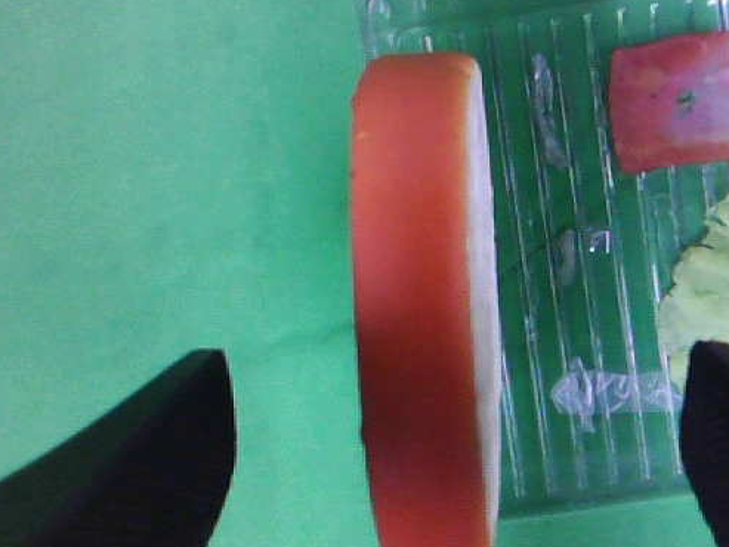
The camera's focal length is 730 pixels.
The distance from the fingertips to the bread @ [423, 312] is 1.9 cm.
